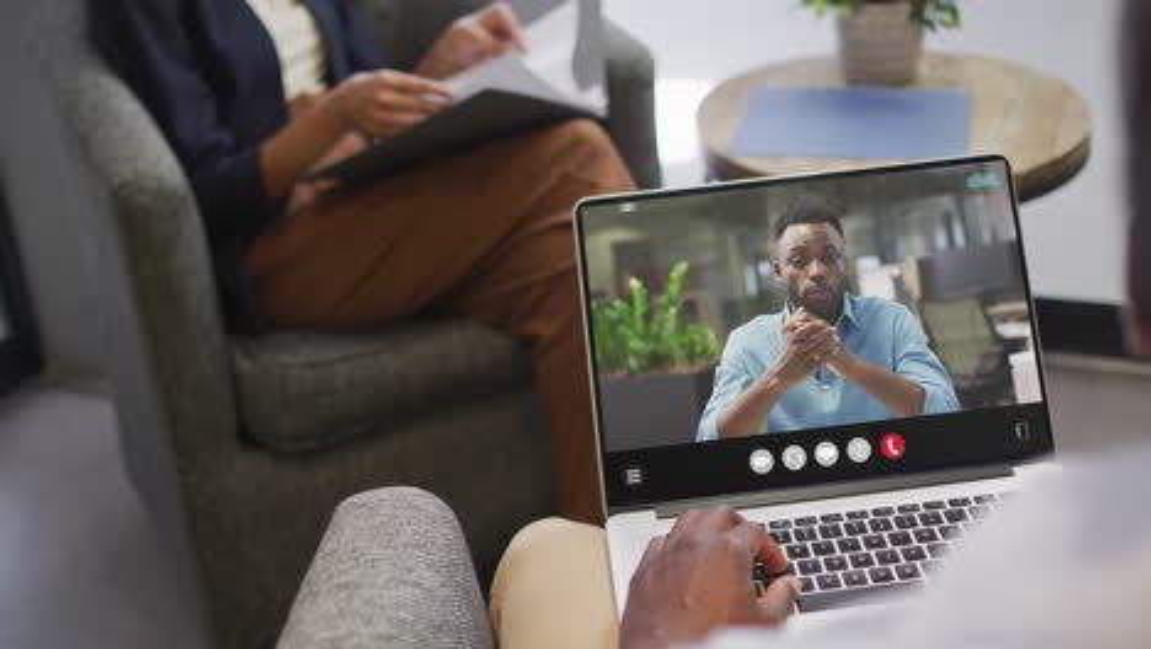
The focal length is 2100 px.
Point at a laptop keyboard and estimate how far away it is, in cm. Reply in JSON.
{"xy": [871, 549], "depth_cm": 150.7}
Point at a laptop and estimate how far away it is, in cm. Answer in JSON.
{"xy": [817, 409], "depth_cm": 156.9}
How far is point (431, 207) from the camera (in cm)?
219.0
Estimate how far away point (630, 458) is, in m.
1.583
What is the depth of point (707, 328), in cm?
159.9
